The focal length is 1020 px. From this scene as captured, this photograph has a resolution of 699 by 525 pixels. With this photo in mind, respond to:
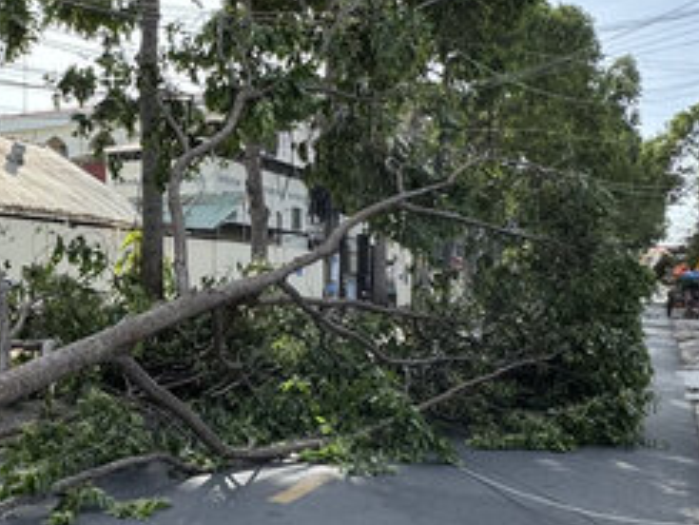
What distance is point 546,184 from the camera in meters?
11.5

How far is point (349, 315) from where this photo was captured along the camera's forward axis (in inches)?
436

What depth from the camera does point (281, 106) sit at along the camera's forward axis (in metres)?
10.3

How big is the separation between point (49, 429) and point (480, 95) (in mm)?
23722

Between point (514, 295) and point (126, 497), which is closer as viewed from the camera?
point (126, 497)

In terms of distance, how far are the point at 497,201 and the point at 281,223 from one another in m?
29.9

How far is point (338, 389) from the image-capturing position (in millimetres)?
9660

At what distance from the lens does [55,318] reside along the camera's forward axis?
931cm

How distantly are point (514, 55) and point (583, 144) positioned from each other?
14.0 m

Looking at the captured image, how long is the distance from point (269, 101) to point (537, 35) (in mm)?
26607

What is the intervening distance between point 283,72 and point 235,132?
0.83 m

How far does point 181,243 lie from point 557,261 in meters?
3.78

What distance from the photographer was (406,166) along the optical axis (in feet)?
37.1

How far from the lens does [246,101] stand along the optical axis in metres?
10.5

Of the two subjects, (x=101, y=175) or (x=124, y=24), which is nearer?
(x=124, y=24)

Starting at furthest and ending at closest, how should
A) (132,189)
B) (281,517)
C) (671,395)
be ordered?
(132,189)
(671,395)
(281,517)

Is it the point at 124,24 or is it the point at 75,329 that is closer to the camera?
the point at 75,329

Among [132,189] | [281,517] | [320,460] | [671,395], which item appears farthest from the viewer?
[132,189]

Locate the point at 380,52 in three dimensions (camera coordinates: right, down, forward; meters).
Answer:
(0.24, -2.13, 10.88)

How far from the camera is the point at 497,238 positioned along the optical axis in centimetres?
1141

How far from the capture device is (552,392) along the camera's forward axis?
11.2 m

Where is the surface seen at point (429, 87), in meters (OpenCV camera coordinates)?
(0.75, -1.88, 11.61)

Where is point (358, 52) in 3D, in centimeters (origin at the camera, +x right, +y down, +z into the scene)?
(1, -216, 1099)
